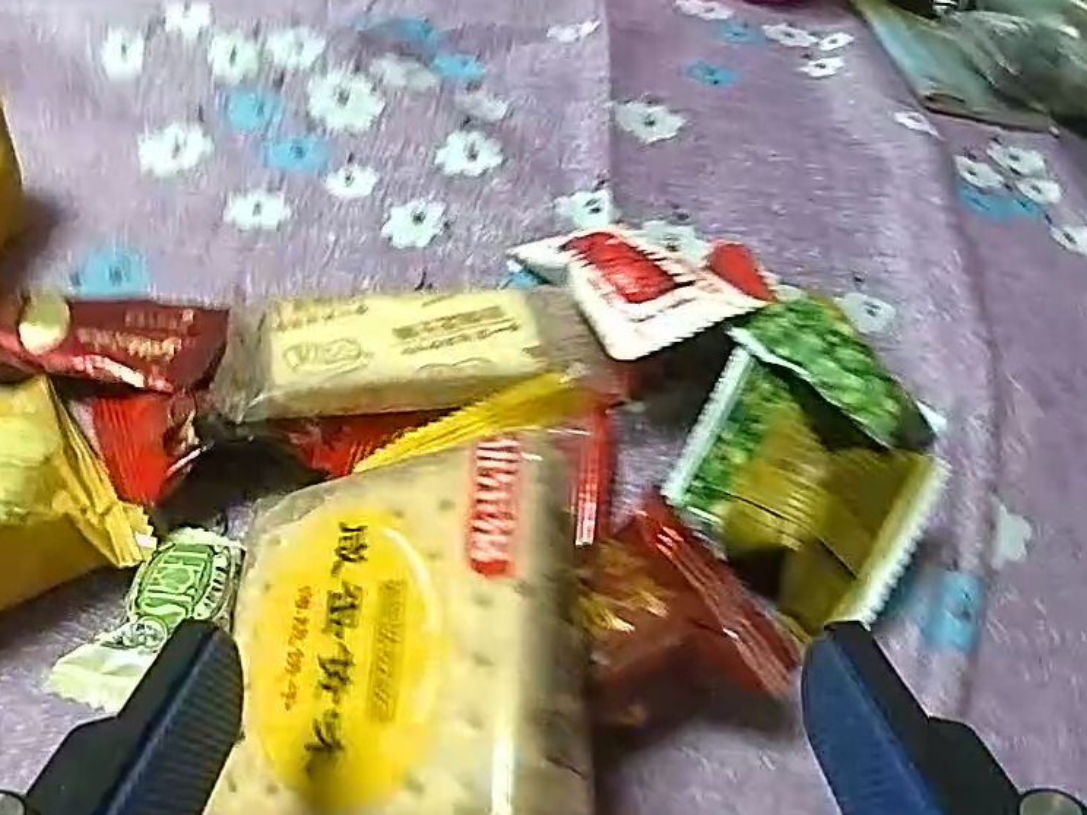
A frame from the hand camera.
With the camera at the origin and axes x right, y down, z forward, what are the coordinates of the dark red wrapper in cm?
(-10.4, -1.3, 20.3)
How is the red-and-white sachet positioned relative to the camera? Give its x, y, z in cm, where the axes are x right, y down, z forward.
(3.1, -2.6, 21.7)
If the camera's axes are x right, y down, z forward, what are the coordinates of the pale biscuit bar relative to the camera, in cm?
(-3.1, -1.1, 20.4)
